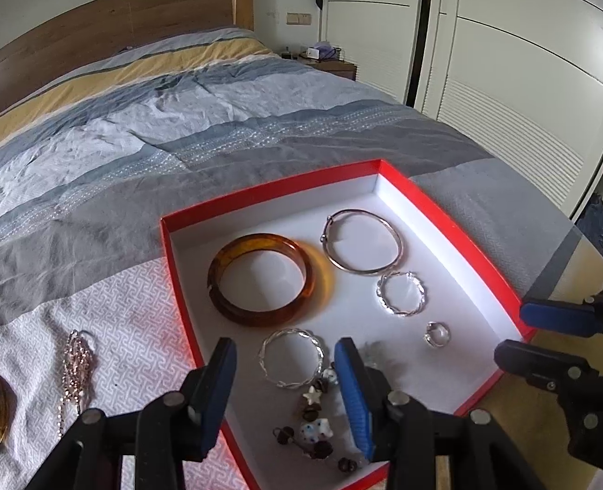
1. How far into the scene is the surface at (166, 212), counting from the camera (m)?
0.252
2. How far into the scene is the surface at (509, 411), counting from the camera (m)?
0.134
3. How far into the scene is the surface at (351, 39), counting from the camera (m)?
1.345
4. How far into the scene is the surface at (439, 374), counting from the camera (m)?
0.159
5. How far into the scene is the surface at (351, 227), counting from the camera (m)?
0.245
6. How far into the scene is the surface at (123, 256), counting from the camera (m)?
0.211
